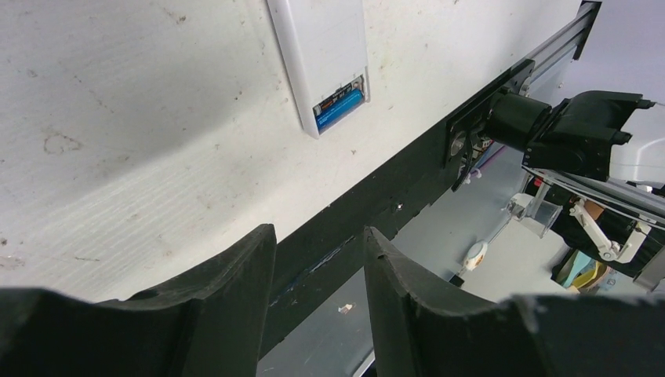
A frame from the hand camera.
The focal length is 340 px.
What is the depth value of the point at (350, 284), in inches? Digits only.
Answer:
16.0
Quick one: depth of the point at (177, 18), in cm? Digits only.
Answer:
14.7
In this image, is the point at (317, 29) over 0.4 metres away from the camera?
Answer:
no
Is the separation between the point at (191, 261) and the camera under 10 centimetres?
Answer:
no
